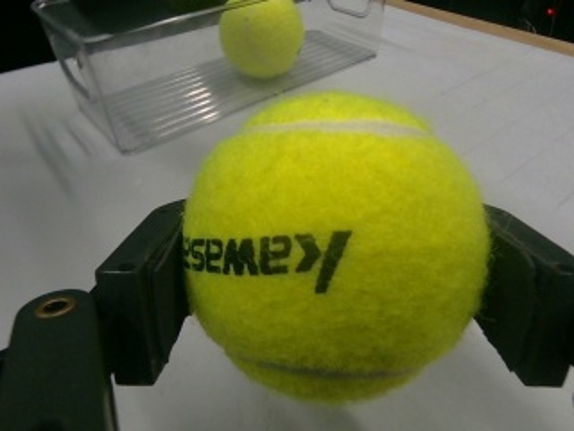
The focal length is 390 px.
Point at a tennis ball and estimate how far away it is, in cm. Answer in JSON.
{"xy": [338, 234], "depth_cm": 5.4}
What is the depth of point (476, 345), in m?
0.150
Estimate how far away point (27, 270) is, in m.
0.179
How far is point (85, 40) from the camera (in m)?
0.194
